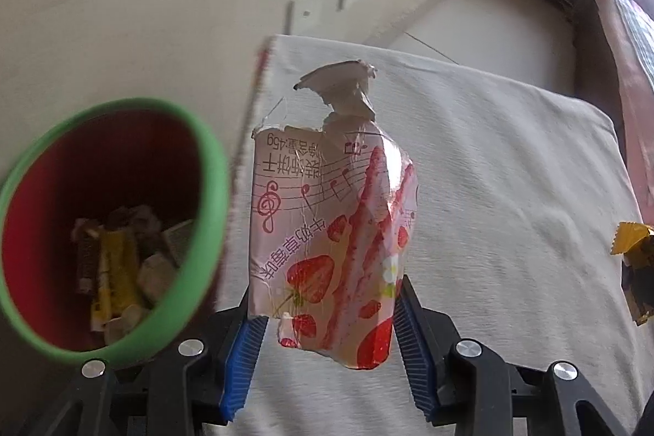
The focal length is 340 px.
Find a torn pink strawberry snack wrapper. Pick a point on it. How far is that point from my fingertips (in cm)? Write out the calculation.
Where the fingertips would meet: at (330, 290), depth ≈ 13.1 cm
Torn pink strawberry snack wrapper: at (334, 190), depth ≈ 10.0 cm
Forward = object depth - fingertip depth = 10.0 - 13.1 = -3.1 cm
Right of the fingertips ≈ 0.1 cm
Down from the fingertips ≈ -3.8 cm
Distance = sqrt(forward^2 + right^2 + down^2) = sqrt((-3.1)^2 + 0.1^2 + (-3.8)^2) = 4.9 cm
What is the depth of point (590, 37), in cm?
117.8
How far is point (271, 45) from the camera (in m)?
0.35
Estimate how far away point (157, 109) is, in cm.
26.1
